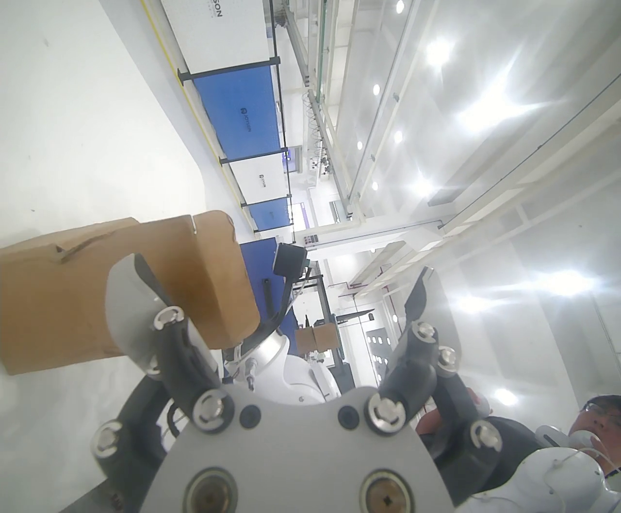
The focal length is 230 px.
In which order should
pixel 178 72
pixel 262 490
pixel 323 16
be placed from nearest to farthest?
1. pixel 262 490
2. pixel 178 72
3. pixel 323 16

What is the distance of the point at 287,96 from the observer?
5.293 meters

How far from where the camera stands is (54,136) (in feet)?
0.683

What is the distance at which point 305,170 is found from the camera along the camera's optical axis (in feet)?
21.235

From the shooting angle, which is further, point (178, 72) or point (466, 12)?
point (466, 12)

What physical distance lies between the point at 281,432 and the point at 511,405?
6.419m

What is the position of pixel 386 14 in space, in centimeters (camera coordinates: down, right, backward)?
(-439.8, 155.3, -390.7)

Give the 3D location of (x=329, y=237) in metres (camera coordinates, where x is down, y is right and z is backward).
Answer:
(-0.478, 0.705, -5.948)

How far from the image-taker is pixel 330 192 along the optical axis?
6.880m

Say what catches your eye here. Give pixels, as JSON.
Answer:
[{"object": "carton", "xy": [73, 292]}]

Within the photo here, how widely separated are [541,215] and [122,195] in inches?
224.51

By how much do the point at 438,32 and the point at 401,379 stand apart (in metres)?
5.283

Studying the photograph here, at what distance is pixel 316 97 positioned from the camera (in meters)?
5.701

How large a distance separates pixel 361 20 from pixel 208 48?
3.636m

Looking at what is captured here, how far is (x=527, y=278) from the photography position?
13.161 ft

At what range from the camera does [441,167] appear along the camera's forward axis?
4.555m

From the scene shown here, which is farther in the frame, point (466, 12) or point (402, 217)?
point (402, 217)

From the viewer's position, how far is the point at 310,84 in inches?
218.14
